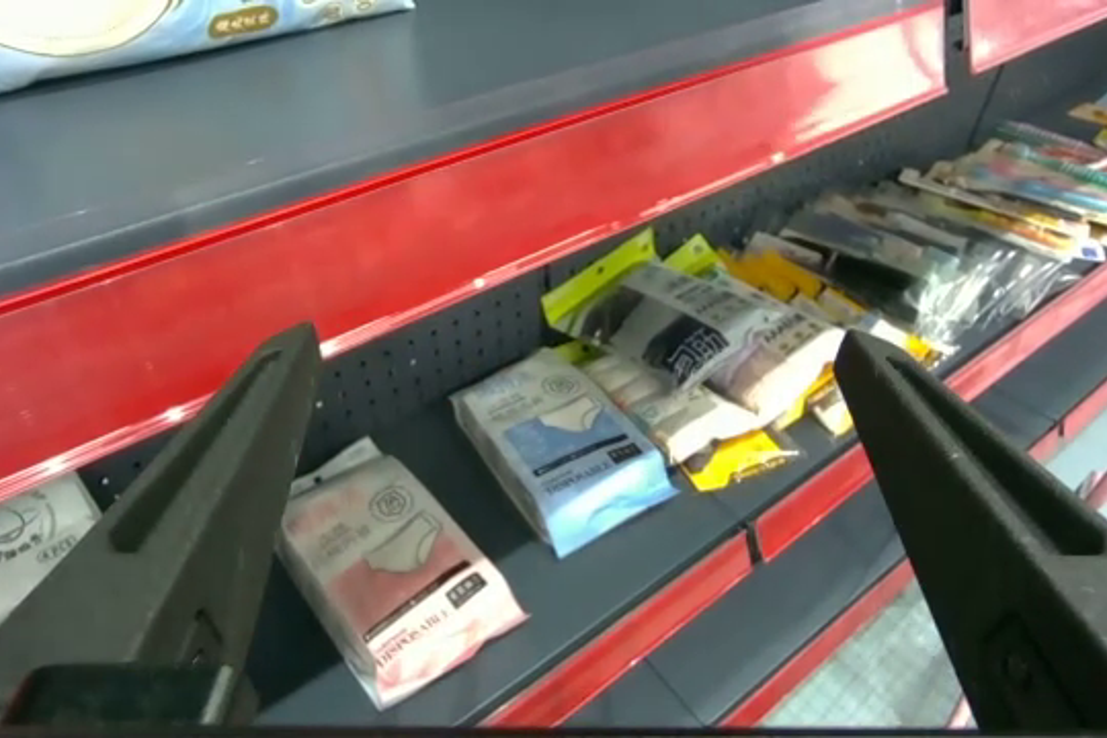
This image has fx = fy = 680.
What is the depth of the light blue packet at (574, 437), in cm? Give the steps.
Physical size ≈ 12.6 cm
Endpoints: (502, 489), (618, 407)
Size in the image = sqrt((618 - 502)^2 + (489 - 407)^2) = 142 px
Distance = focal length * physical size / size in the image = 680 * 12.6 / 142 = 60.3 cm
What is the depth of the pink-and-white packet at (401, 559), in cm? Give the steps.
Physical size ≈ 12.3 cm
Endpoints: (316, 612), (457, 525)
Size in the image = sqrt((457 - 316)^2 + (612 - 525)^2) = 166 px
Distance = focal length * physical size / size in the image = 680 * 12.3 / 166 = 50.4 cm
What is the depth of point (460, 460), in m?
0.619
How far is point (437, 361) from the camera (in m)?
0.663
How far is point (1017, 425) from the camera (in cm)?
109.3
